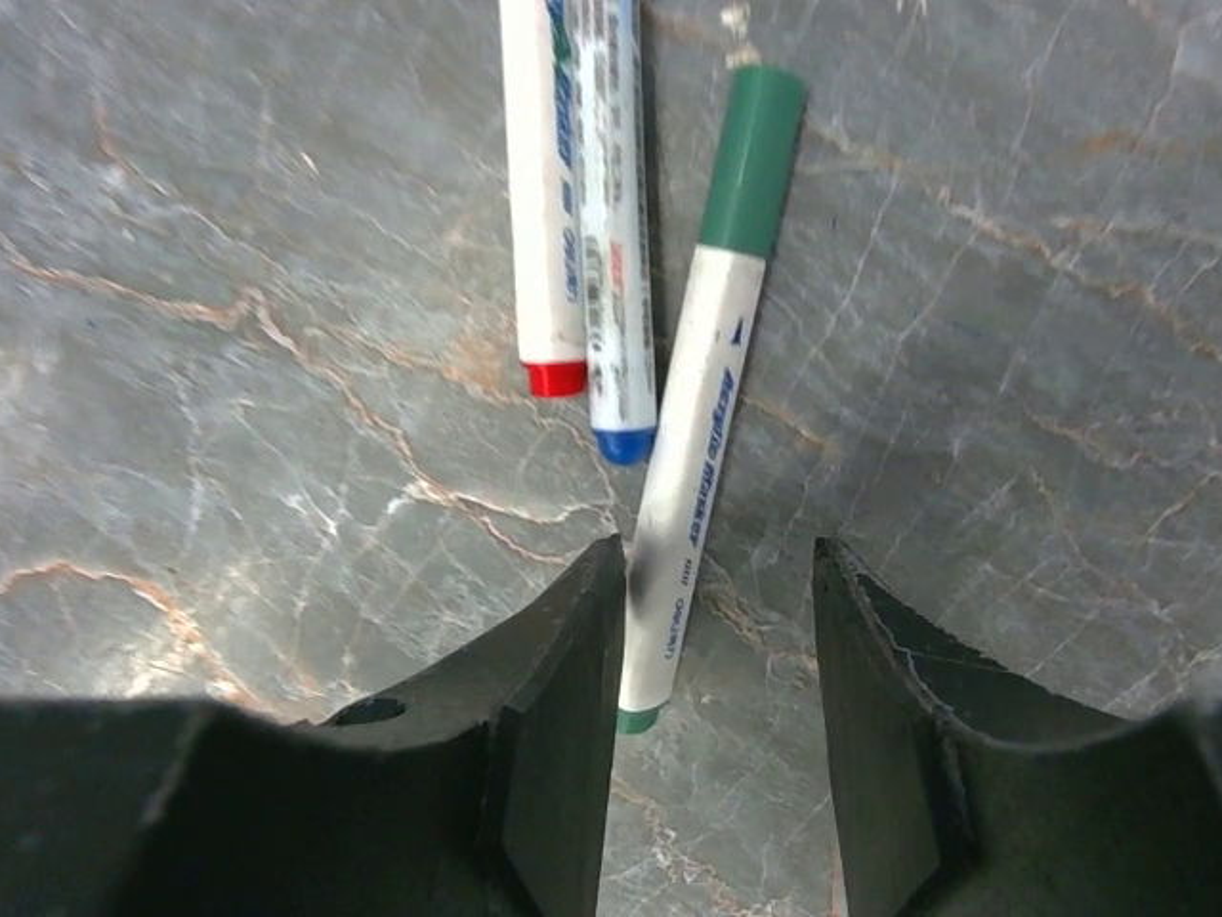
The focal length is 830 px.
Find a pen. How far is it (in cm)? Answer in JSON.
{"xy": [753, 167], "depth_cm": 13.8}
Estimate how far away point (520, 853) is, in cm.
6.9
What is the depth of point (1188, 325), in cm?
14.5
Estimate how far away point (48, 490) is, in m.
0.170
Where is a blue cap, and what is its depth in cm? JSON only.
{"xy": [623, 444], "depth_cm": 14.7}
